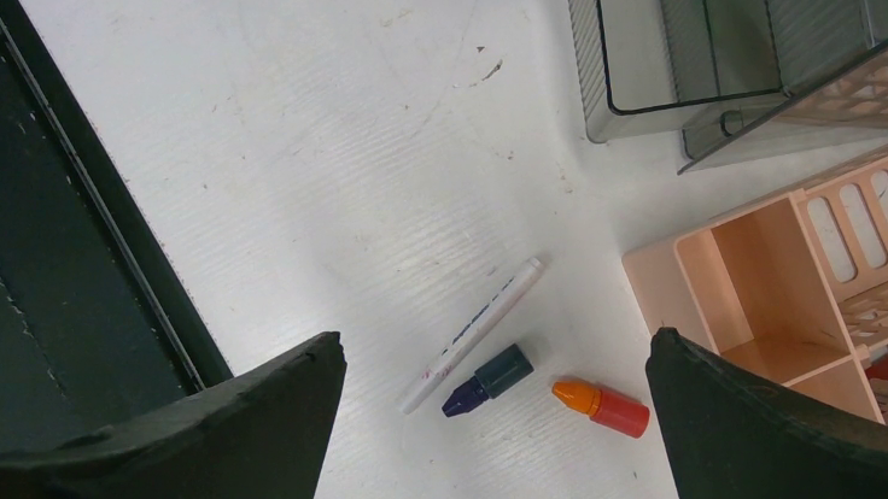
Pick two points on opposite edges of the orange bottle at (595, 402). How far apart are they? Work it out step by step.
Actual size: about 6.0 cm
Opposite edges: (553, 385), (647, 424)
Size in the image = sqrt((647 - 553)^2 + (424 - 385)^2) = 102 px
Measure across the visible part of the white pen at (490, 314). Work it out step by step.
Actual size: about 12.3 cm
Opposite edges: (400, 410), (540, 261)
Size in the image = sqrt((540 - 400)^2 + (410 - 261)^2) = 204 px
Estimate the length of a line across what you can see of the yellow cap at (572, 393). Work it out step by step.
Actual size: about 2.9 cm
Opposite edges: (553, 386), (599, 404)
Size in the image = sqrt((599 - 553)^2 + (404 - 386)^2) = 49 px
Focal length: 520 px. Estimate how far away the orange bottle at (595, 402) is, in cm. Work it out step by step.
Distance = focal length * actual size / size in the image = 520 * 6.0 / 102 = 30.6 cm
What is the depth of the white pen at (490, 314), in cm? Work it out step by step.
Distance = focal length * actual size / size in the image = 520 * 12.3 / 204 = 31.4 cm
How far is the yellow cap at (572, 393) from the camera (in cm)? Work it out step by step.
Distance = focal length * actual size / size in the image = 520 * 2.9 / 49 = 30.8 cm
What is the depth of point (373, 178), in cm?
32.3
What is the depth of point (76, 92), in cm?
31.6
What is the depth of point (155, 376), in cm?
31.2
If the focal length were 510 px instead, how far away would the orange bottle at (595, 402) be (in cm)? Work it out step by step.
Distance = focal length * actual size / size in the image = 510 * 6.0 / 102 = 30.0 cm
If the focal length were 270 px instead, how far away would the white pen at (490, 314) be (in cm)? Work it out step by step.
Distance = focal length * actual size / size in the image = 270 * 12.3 / 204 = 16.3 cm
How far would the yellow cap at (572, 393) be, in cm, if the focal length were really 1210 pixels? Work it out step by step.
Distance = focal length * actual size / size in the image = 1210 * 2.9 / 49 = 71.6 cm
